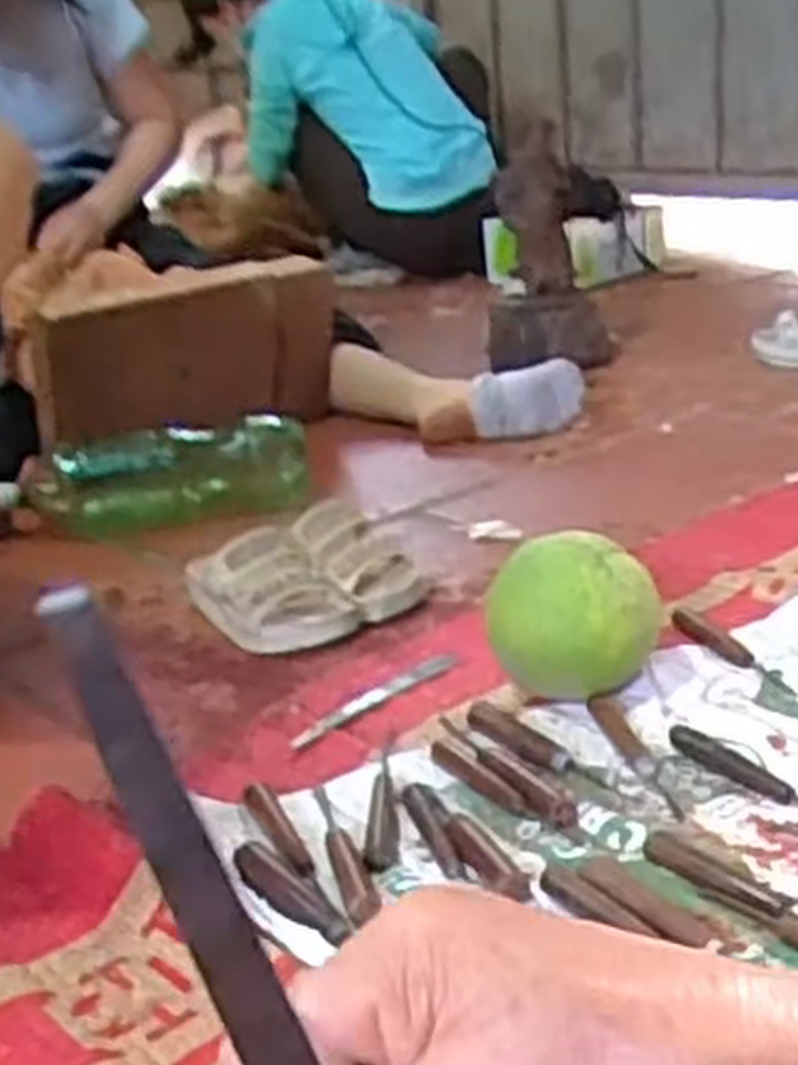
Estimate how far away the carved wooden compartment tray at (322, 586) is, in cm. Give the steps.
Endpoints: (207, 620), (400, 542)
Actual size ≈ 18.4 cm
Size in pixels = √((400 - 207)² + (620 - 542)²) = 208 px
Focal length ≈ 1360 px
Depth = focal length × actual size / size in pixels = 1360 × 18.4 / 208 = 120.3 cm
